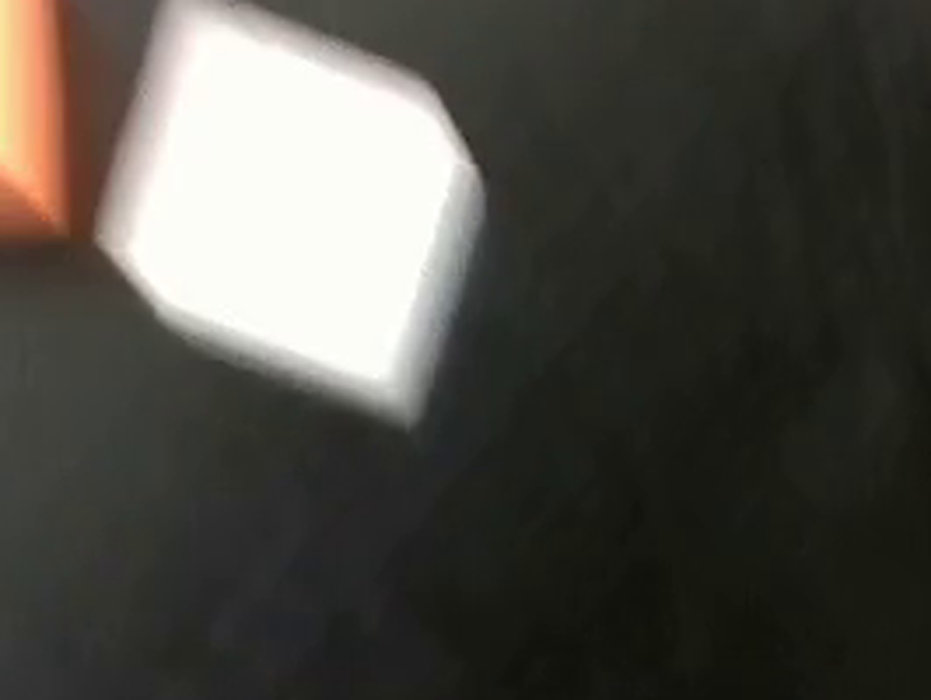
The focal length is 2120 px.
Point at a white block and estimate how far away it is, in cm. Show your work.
Location: (292, 211)
Opposite edges: (124, 138), (464, 267)
Size in the image = √((464 - 124)² + (267 - 138)²) = 364 px
Actual size ≈ 5.3 cm
Distance = focal length · actual size / size in the image = 2120 · 5.3 / 364 = 30.9 cm
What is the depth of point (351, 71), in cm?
31.1
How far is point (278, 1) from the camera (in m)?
0.313
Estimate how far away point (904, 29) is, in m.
0.307
